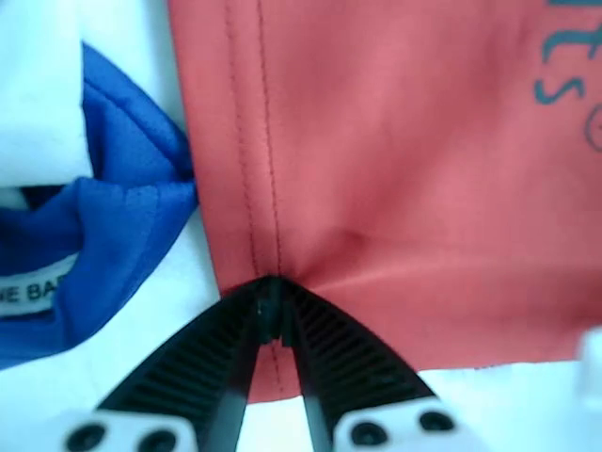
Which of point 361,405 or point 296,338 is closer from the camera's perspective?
point 361,405

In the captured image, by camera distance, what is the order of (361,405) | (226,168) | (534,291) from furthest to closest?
(534,291) → (226,168) → (361,405)

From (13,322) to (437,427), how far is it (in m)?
0.088

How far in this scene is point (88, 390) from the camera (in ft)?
0.458

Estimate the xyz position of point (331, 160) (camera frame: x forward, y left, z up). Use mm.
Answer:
(108, -8, 17)

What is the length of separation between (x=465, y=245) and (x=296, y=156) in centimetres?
5.6

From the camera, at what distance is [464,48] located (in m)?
0.100

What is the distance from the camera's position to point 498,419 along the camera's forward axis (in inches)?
5.93

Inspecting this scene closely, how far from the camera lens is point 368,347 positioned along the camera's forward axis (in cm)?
9.7

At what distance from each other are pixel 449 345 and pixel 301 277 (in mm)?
56

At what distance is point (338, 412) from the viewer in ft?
0.264

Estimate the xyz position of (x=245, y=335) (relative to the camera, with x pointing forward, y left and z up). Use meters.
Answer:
(0.101, 0.013, -0.026)

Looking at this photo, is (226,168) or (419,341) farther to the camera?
(419,341)

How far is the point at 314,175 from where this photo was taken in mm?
109

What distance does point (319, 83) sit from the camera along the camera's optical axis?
0.327 ft

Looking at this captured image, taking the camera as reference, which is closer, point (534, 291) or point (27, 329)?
point (27, 329)

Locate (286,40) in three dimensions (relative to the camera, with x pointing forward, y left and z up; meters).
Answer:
(0.094, 0.003, 0.041)

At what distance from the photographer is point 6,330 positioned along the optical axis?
87 millimetres

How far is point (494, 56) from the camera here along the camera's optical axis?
0.334ft

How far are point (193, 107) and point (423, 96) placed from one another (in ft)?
0.181

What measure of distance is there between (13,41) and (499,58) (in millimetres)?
104

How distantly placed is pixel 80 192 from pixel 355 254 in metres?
0.071

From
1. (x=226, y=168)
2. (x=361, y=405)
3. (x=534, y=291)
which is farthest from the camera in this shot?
(x=534, y=291)
